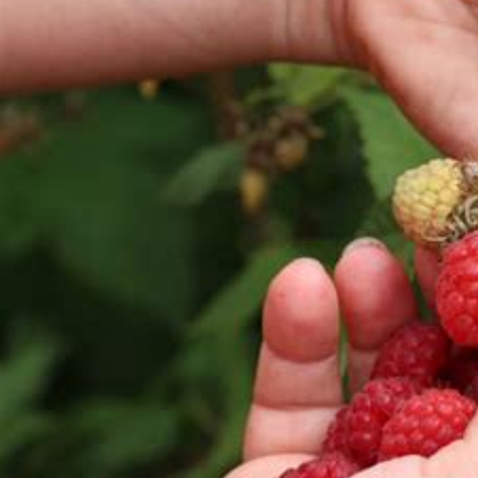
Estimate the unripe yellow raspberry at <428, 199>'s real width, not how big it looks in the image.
The estimated width of the unripe yellow raspberry at <428, 199> is 0.011 m.
